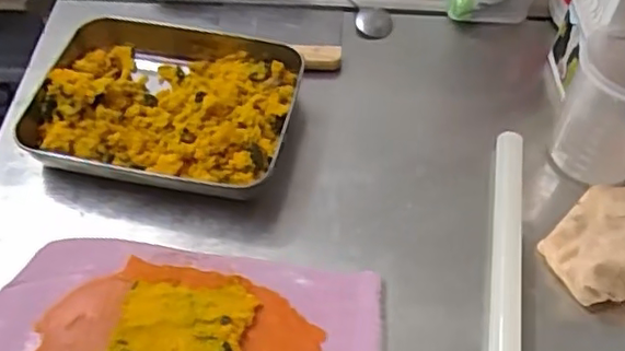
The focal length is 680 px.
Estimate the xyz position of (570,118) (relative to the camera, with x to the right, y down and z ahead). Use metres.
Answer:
(0.258, -0.057, 0.666)

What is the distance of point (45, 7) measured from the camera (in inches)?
33.97

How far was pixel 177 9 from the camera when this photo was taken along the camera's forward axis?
848 millimetres

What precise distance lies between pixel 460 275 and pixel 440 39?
34.1cm

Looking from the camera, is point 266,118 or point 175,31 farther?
point 175,31

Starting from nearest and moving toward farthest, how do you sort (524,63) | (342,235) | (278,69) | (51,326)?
1. (51,326)
2. (342,235)
3. (278,69)
4. (524,63)

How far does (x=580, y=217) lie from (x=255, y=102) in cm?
34.0

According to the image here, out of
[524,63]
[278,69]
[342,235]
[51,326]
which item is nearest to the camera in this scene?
[51,326]

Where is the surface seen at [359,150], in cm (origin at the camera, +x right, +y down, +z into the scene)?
(4.9, -2.6, 70.2)

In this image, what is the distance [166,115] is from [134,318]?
9.21 inches

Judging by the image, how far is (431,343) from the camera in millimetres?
578

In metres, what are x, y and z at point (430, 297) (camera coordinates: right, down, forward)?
(0.106, 0.110, 0.607)

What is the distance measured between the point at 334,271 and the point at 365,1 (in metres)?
0.380

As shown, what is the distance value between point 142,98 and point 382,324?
35.3 centimetres

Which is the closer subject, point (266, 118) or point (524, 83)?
point (266, 118)

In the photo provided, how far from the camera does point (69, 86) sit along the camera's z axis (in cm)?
69.1

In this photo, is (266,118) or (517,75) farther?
(517,75)

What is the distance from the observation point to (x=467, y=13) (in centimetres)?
80.8

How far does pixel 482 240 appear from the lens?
25.16 inches

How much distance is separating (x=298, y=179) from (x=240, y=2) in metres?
0.278

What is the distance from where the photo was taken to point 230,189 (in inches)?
25.31

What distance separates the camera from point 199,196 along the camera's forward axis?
66.5 centimetres

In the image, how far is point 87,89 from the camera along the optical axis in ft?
2.296
